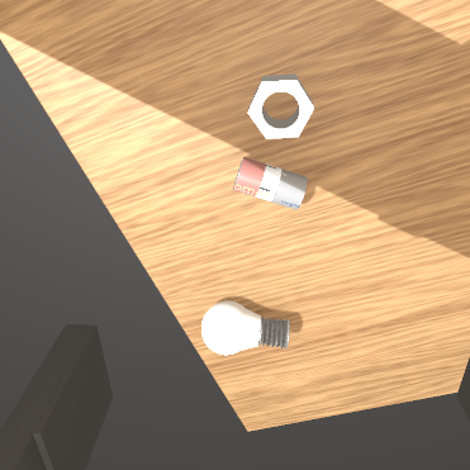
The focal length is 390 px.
> Please say if the spot at (345, 229) is on the left or right of the tool.
right
> From the fingertips, how far forward (along the gripper axis) is the bulb? Use millimeters. Just the number.
188
> what move, relative to the hand itself, reaches the spot at (81, 91)
Use millimeters.
left by 132 / up by 16 / forward by 222
> What's the approach-axis offset to the battery from the fingertips? Use millimeters. Just the number.
193
> how far do the fingers have to go forward to get to the nut
Use millimeters. Just the number.
204
> the depth at the spot at (345, 229)? Use millimeters. Just the number.
320
